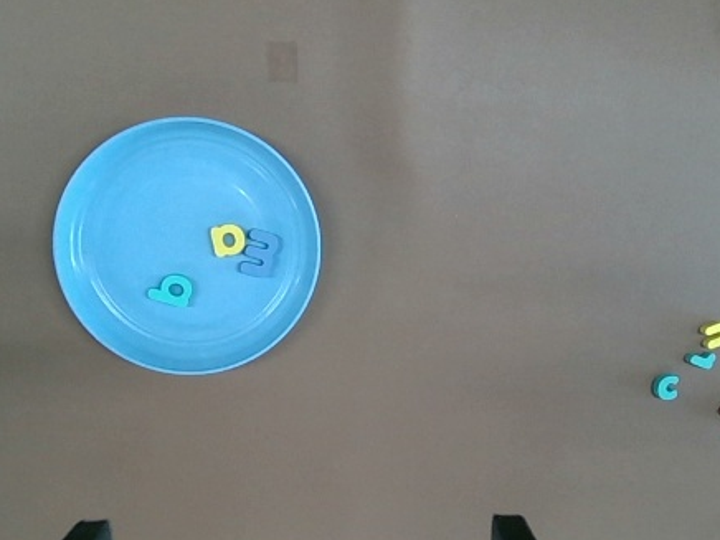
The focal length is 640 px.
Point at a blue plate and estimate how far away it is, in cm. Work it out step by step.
Position in the image: (139, 210)
Opposite edges: (53, 246), (319, 246)
Apparent size = 319 - 53 = 266 px
Real size ≈ 19.8 cm
Distance = focal length * real size / apparent size = 640 * 19.8 / 266 = 47.6 cm
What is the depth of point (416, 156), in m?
0.527
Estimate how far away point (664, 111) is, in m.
0.556
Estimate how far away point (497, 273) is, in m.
0.561
